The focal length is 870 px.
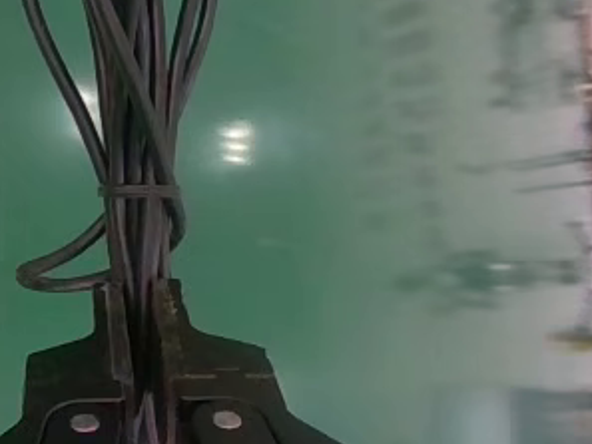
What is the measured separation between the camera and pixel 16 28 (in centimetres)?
64.0

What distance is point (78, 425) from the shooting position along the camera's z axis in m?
0.112

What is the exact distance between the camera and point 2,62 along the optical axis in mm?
619

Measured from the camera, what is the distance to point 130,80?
5.49 inches

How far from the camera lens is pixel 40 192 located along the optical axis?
62.8 cm

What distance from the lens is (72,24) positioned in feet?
2.174

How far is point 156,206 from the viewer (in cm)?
14.4

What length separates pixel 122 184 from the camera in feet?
0.476

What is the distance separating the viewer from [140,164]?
0.146m
